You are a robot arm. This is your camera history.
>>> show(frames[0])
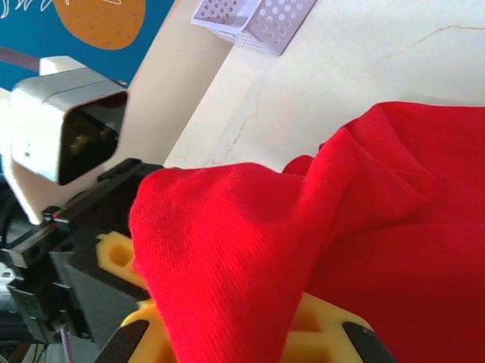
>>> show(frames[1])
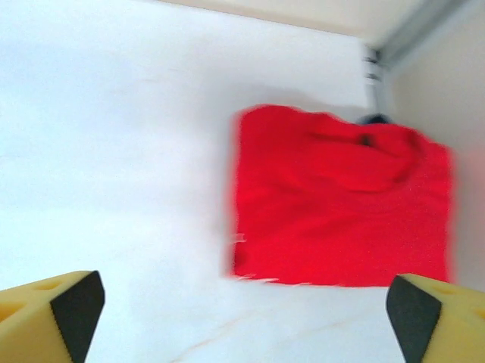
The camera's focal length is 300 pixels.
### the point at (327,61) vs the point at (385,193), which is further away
the point at (327,61)

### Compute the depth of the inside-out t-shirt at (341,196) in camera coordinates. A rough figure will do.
29 cm

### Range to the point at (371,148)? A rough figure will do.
31 cm

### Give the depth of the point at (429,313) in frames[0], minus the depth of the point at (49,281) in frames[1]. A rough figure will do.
8 cm

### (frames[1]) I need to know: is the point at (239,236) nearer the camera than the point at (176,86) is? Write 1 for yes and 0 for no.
1

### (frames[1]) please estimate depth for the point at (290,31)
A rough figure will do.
41 cm

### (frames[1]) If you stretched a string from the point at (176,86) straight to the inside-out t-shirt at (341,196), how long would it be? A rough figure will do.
22 cm

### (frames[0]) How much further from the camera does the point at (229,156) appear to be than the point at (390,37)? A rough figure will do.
15 cm

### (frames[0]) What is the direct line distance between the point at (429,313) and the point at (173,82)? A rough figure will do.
62 cm

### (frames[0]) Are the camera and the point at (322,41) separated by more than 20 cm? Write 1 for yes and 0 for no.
1

